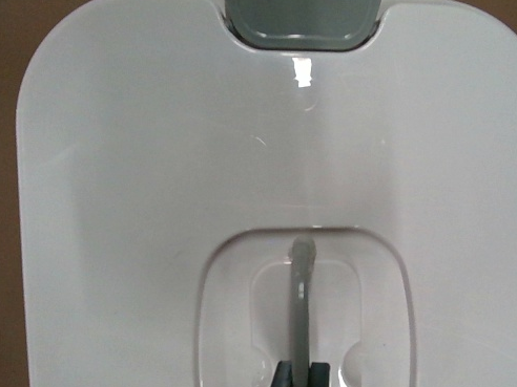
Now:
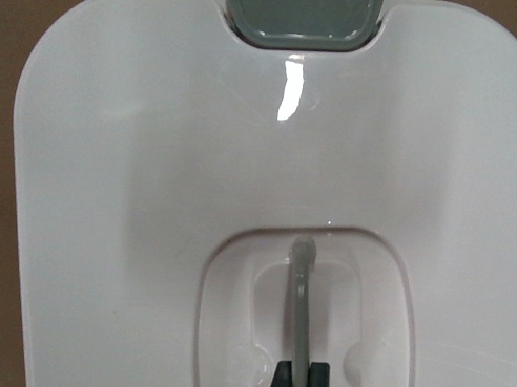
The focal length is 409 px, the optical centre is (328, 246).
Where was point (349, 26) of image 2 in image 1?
moved
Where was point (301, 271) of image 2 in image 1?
moved
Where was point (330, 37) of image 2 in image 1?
moved
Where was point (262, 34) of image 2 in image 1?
moved
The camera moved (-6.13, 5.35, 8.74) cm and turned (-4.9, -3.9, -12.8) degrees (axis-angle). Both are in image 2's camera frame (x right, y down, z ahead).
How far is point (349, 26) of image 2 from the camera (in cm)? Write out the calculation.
In image 1: it moved, so can't triangulate
Estimated depth ≈ 16.2 cm
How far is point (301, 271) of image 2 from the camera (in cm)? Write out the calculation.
In image 1: it moved, so can't triangulate
Estimated depth ≈ 16.8 cm
